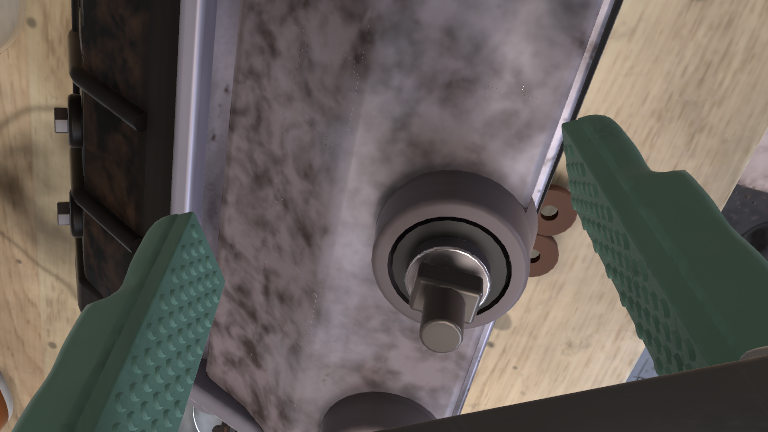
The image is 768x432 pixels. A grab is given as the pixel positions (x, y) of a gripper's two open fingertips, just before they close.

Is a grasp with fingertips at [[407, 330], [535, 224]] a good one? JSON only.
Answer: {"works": true}

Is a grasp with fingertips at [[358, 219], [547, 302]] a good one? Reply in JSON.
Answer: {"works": true}

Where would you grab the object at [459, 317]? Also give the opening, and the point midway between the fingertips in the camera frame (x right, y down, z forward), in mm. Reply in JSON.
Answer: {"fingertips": [[418, 339], [490, 174]], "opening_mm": 62, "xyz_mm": [20, 14, 204]}

